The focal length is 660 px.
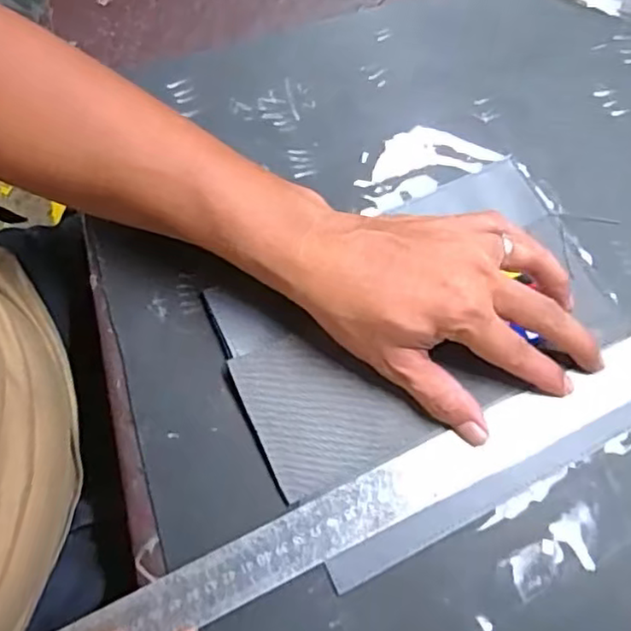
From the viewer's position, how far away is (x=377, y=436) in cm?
37.3

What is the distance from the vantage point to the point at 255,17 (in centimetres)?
46.2

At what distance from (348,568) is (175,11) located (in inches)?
15.40

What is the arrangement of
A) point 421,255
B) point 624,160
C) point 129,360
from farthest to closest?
point 624,160
point 129,360
point 421,255

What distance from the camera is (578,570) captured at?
0.36 metres

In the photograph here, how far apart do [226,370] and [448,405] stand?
4.85 inches

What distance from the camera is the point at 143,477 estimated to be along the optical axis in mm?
371

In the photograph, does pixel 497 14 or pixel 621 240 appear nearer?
pixel 621 240

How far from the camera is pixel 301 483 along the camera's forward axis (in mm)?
366

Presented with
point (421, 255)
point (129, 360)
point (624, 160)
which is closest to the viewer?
point (421, 255)

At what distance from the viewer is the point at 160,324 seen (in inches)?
15.45

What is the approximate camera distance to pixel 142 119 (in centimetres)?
34.3

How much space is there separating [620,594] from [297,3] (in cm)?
42.0

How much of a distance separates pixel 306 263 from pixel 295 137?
128 millimetres

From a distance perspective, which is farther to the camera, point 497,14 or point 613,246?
point 497,14

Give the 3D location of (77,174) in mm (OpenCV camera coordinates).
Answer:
(-130, -77, 341)

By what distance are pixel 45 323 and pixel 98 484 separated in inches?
4.37

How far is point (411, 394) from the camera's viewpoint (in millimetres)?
366

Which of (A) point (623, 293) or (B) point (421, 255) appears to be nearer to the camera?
(B) point (421, 255)

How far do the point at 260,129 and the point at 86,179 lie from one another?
0.448 feet

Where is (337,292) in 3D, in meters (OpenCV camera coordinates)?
(0.011, -0.014, 0.343)

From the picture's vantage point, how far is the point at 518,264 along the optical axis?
1.207 ft

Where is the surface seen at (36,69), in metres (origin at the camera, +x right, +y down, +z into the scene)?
(-0.151, -0.133, 0.330)
